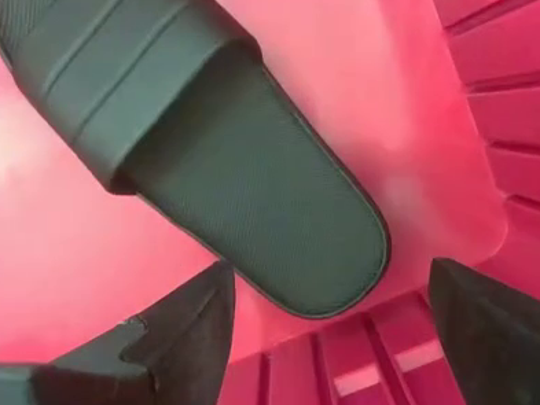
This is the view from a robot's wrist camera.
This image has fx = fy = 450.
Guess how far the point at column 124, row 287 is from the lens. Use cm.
27.2
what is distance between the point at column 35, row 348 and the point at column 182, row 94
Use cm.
19.2
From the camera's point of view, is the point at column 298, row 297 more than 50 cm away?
No.
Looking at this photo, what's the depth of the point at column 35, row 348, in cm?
28.1
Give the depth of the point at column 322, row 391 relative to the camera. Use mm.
216
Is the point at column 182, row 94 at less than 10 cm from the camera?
No.
